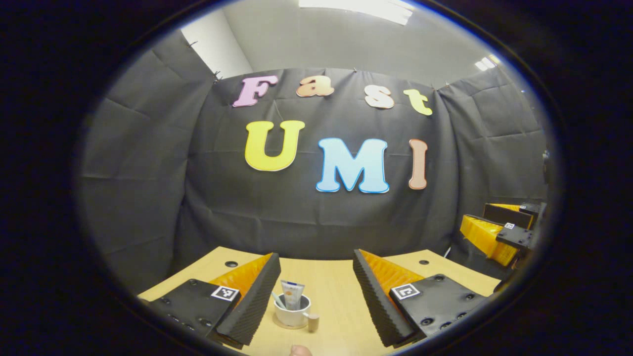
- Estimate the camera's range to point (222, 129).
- The depth is 88.3cm.
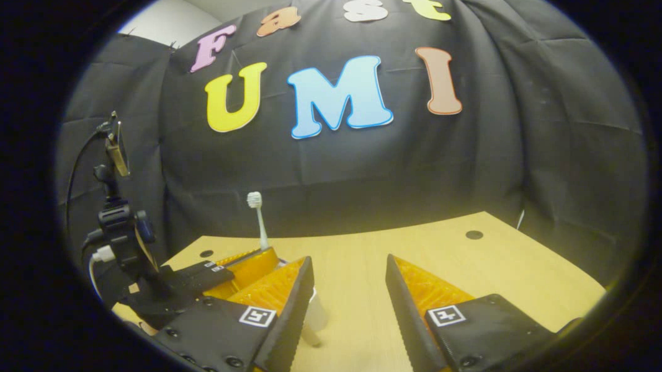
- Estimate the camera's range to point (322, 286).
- The depth is 37.2cm.
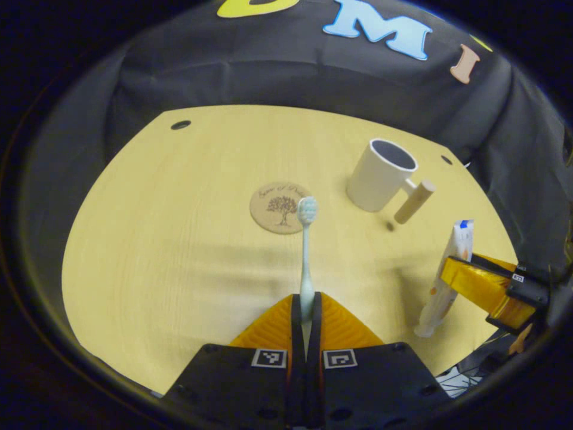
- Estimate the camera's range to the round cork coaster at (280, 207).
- The depth is 27.8cm.
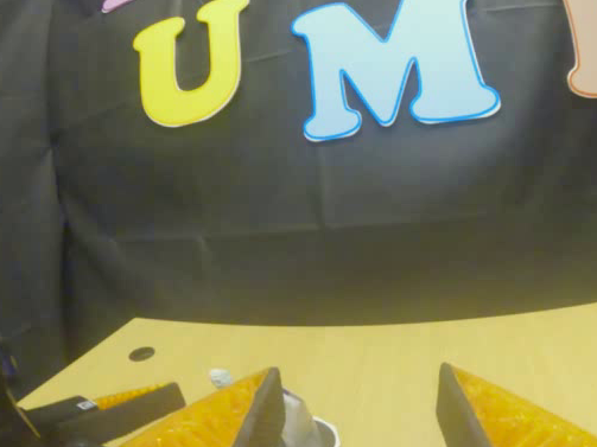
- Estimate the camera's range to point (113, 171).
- The depth is 87.1cm.
